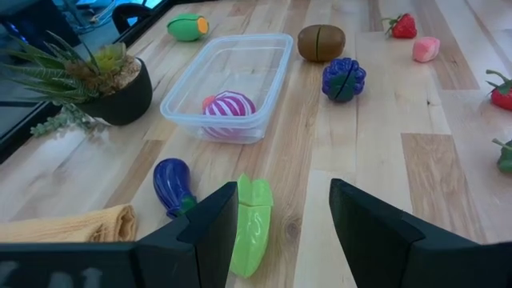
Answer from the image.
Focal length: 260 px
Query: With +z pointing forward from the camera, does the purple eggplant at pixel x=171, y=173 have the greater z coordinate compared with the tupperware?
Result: no
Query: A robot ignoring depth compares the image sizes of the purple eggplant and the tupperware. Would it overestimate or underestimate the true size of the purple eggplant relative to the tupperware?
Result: overestimate
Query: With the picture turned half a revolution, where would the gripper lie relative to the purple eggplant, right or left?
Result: left
